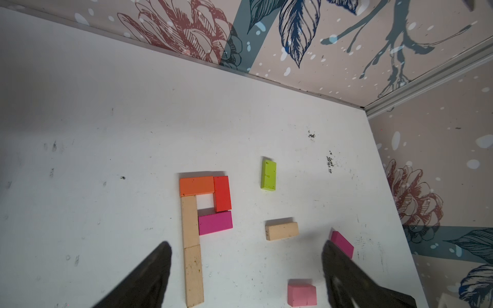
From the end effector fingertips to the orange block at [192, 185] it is 9.1 in.
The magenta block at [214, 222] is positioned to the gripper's left.
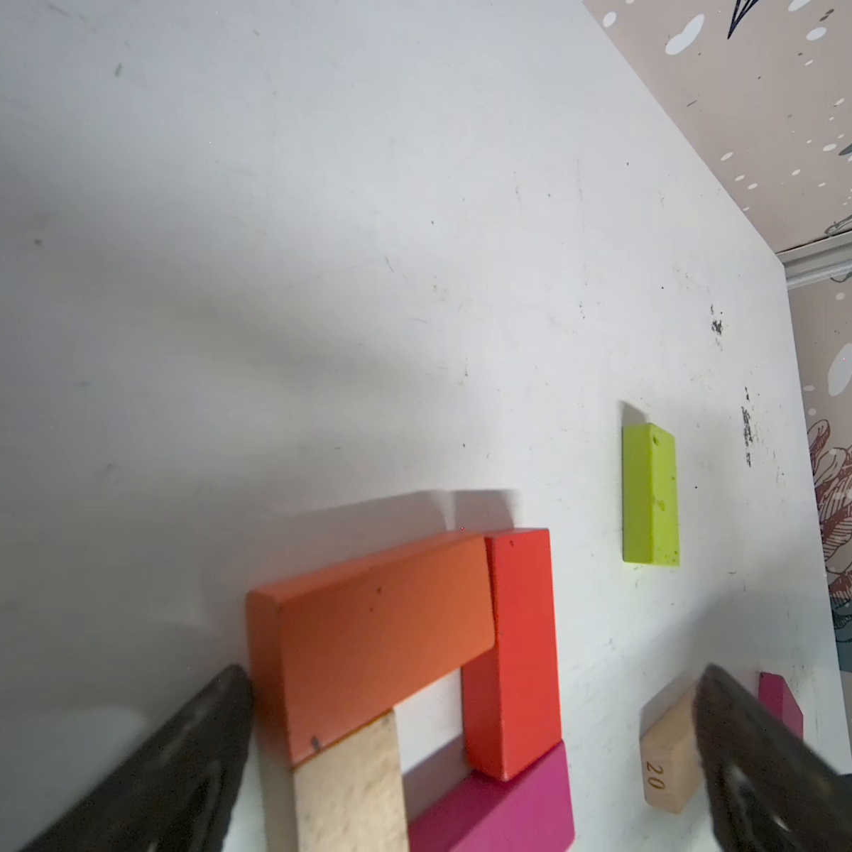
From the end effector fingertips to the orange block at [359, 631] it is 1.0 in.
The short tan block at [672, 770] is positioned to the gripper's right.
